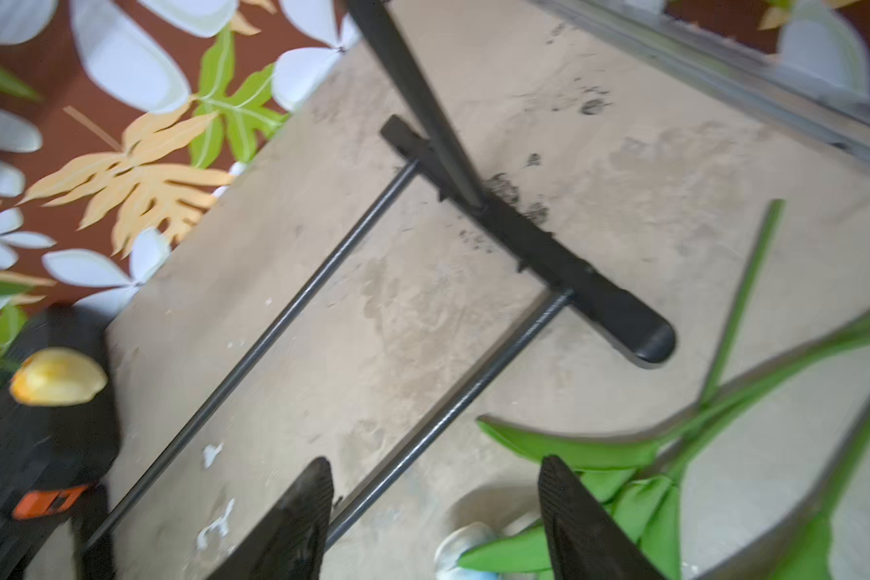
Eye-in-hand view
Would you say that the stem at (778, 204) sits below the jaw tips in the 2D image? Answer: no
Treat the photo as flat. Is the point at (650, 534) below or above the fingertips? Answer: below
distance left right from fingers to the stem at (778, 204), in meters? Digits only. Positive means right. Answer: 0.209
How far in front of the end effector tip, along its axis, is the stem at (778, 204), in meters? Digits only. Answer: 0.138
